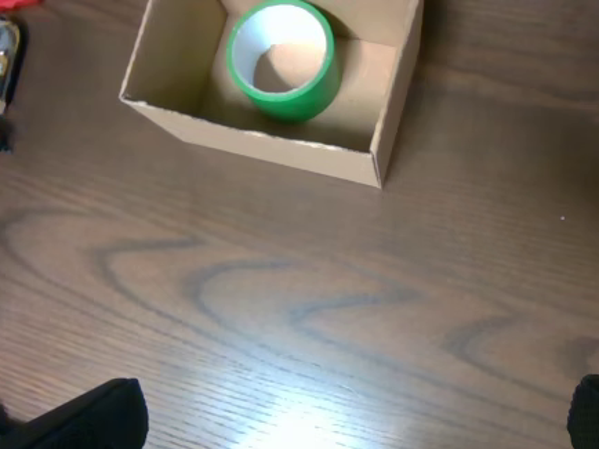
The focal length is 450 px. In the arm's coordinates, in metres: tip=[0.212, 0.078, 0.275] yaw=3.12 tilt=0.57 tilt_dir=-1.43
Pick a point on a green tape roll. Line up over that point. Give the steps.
Green tape roll: at (298, 25)
Where the gripper would land: (391, 332)
Gap right in the image ~ -0.080 m
Gap up in the image ~ 0.266 m
Image right, in the arm's axes = (cos(yaw), sin(yaw)) = (cos(3.12), sin(3.12)) = (-1.000, 0.022)
Image up, in the arm's axes = (-sin(yaw), cos(yaw)) = (-0.022, -1.000)
Move = gap right * image right + gap up * image up = -0.080 * (-1.000, 0.022) + 0.266 * (-0.022, -1.000) = (0.074, -0.268) m
New position = tip + move = (0.212, 0.078) + (0.074, -0.268) = (0.286, -0.190) m
Length of the move = sqrt(0.074**2 + (-0.268)**2) = 0.278 m
Lined up to begin with (within 0.02 m)? 0.278 >= 0.02, so no
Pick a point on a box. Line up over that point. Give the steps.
Box: at (180, 87)
Where the gripper would land: (391, 332)
Gap right in the image ~ -0.177 m
Gap up in the image ~ 0.206 m
Image right, in the arm's axes = (cos(yaw), sin(yaw)) = (cos(3.12), sin(3.12)) = (-1.000, 0.022)
Image up, in the arm's axes = (-sin(yaw), cos(yaw)) = (-0.022, -1.000)
Move = gap right * image right + gap up * image up = -0.177 * (-1.000, 0.022) + 0.206 * (-0.022, -1.000) = (0.172, -0.210) m
New position = tip + move = (0.212, 0.078) + (0.172, -0.210) = (0.384, -0.132) m
Length of the move = sqrt(0.172**2 + (-0.210)**2) = 0.271 m
Lined up to begin with (within 0.02 m)? 0.271 >= 0.02, so no
